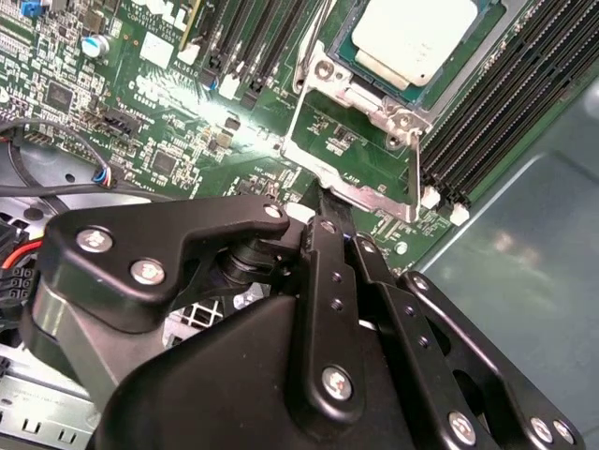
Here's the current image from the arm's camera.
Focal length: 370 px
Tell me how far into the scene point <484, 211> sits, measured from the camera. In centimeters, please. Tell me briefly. About 20.6 cm.
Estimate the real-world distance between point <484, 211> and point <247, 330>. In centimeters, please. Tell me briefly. The distance is about 17.7 cm.
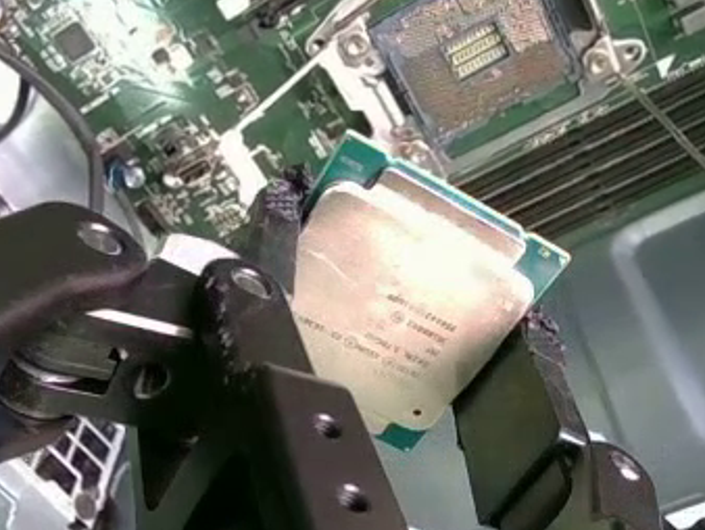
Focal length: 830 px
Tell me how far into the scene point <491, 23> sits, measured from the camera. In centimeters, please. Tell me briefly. About 29.0 cm.
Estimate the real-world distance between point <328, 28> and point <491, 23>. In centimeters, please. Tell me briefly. The distance is about 5.6 cm.
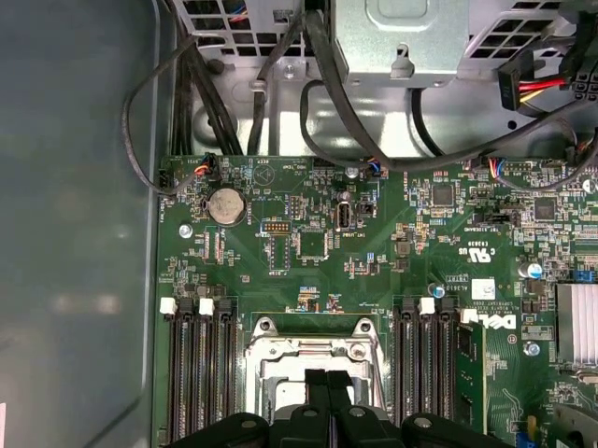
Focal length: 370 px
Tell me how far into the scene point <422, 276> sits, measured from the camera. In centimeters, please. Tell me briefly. About 20.8 cm.
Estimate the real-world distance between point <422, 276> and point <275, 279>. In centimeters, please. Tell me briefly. The distance is about 8.3 cm.
